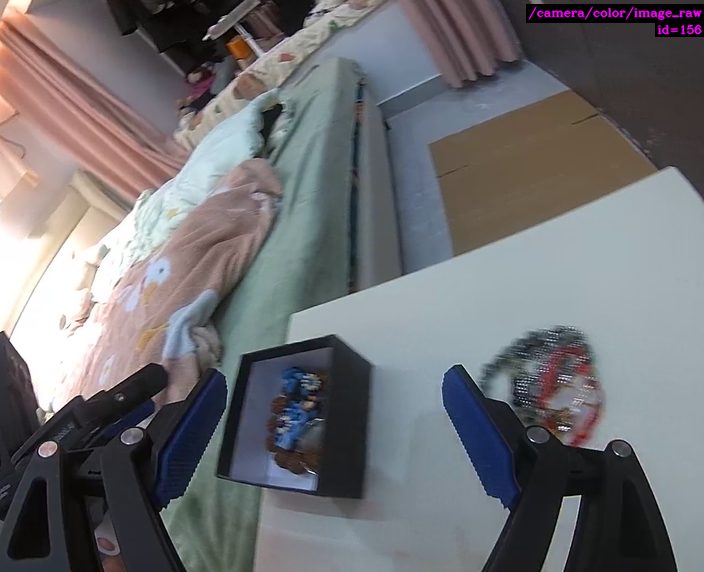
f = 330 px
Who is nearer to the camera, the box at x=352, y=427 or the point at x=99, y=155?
The box at x=352, y=427.
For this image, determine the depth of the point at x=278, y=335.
38.1 cm.
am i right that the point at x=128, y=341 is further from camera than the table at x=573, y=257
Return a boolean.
True
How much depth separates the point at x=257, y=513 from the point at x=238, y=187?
35.3 cm.
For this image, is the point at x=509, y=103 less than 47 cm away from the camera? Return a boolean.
False
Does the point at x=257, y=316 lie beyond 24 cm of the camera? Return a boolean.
True
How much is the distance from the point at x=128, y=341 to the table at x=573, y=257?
63.0 cm.
